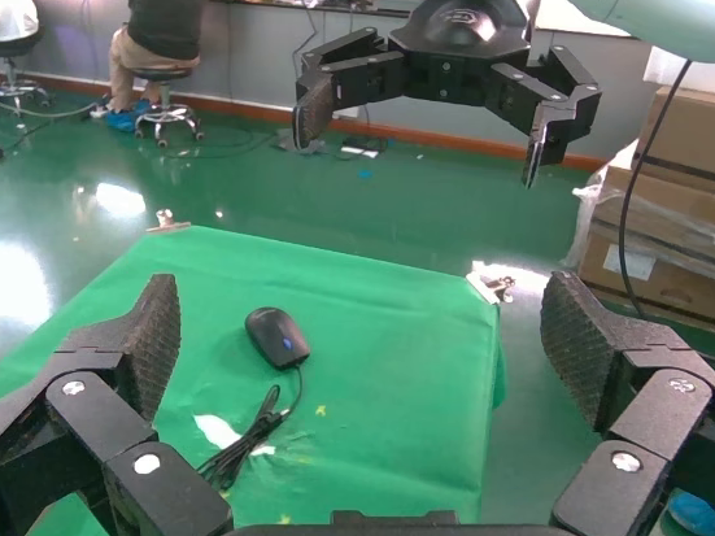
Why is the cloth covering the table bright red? The cloth is not red; it is green.
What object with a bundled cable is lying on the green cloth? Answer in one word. Mouse
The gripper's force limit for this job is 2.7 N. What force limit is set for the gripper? 2.7 N
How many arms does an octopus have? Eight arms
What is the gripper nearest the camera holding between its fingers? Nothing, it is empty
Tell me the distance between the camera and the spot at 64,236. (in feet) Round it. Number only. 8
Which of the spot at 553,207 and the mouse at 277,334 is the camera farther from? spot at 553,207
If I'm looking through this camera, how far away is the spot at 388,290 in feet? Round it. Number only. 3
